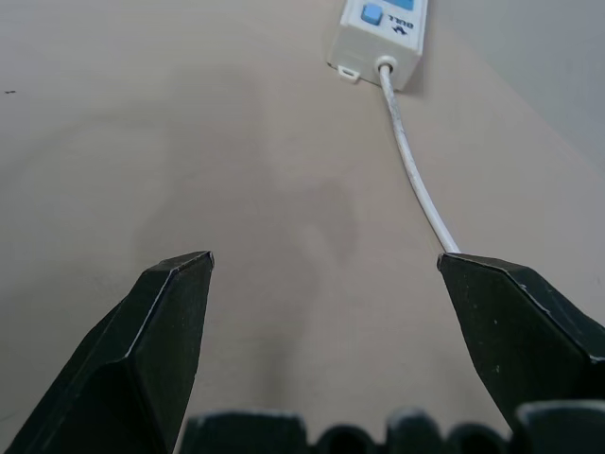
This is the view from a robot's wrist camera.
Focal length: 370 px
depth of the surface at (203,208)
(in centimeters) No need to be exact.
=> 20
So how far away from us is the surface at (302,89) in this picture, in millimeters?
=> 270
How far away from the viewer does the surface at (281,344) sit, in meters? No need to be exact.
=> 0.18
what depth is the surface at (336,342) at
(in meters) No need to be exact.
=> 0.19
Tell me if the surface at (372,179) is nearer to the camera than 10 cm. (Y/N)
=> N
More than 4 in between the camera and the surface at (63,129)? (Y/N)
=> Y
